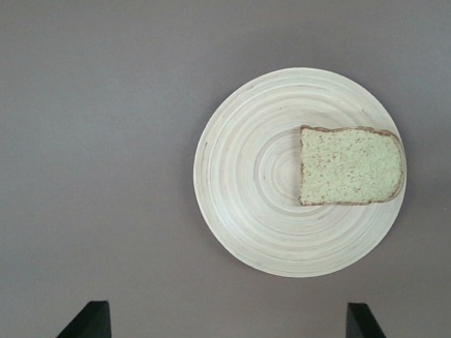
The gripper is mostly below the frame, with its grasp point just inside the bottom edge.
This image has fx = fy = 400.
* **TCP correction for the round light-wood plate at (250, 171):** 0.5 cm to the right; 2.9 cm up
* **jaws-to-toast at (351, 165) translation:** 14.8 cm to the right; 3.9 cm up; 41.1 cm forward
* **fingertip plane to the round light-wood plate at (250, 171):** 44.5 cm
